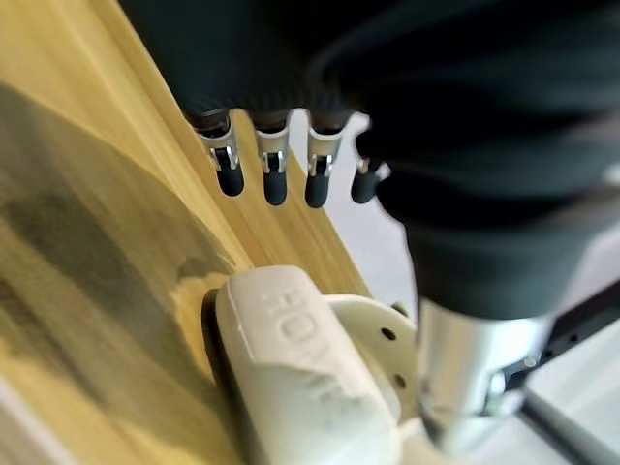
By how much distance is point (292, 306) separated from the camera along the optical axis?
0.432ft

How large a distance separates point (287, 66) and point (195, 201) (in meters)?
0.171

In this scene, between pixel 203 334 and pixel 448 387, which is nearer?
pixel 448 387

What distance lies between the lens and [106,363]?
81mm

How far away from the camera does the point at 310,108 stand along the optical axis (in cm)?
8.2

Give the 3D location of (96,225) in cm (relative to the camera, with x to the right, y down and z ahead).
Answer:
(-7.6, -0.9, 10.4)

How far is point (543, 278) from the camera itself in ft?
0.212

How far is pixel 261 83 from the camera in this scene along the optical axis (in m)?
0.075

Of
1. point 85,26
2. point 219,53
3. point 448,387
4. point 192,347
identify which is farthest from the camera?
point 85,26

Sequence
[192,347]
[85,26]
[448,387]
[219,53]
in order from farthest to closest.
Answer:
1. [85,26]
2. [192,347]
3. [448,387]
4. [219,53]

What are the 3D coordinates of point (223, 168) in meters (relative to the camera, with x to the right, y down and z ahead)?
(-0.046, -0.041, 0.150)

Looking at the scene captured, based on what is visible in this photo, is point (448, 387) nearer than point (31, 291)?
No

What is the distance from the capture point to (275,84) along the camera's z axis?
75 mm

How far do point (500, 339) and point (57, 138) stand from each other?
0.153m

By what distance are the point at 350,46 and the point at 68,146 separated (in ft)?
0.352

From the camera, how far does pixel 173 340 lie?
0.376 ft

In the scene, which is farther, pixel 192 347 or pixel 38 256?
pixel 192 347

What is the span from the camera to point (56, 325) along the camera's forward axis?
0.072 metres

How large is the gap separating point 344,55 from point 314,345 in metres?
0.099

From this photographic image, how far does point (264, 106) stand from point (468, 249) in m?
0.064

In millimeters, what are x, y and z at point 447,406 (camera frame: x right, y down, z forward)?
(48, 57, 110)

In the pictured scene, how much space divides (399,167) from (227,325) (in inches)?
3.91

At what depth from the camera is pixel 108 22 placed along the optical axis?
0.219 m
